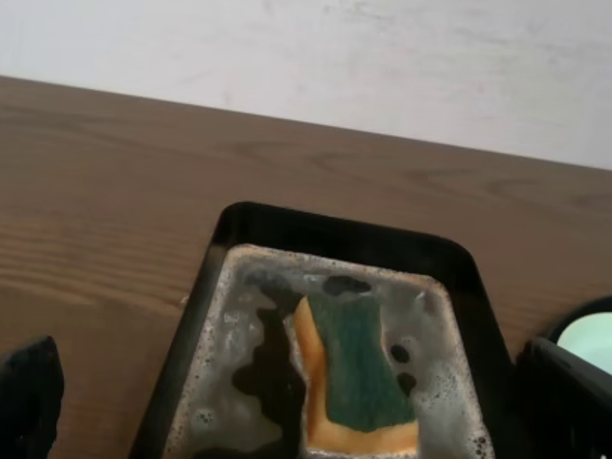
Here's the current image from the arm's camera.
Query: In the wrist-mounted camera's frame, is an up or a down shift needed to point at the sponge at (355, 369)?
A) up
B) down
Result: B
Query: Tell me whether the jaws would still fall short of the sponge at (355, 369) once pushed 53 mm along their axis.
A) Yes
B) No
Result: A
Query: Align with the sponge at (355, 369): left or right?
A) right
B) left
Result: A
